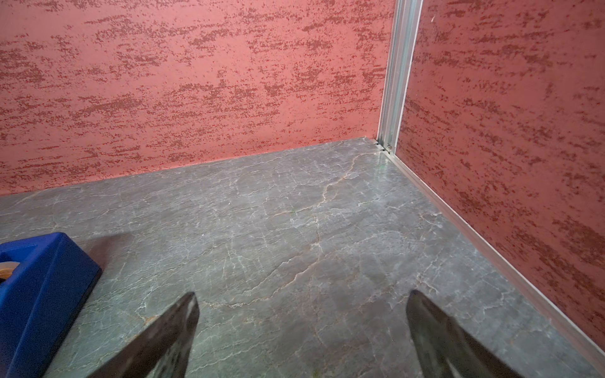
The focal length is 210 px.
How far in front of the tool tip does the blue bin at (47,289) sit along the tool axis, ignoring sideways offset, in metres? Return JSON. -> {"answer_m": 0.072}
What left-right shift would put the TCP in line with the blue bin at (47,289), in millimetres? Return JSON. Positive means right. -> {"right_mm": -235}
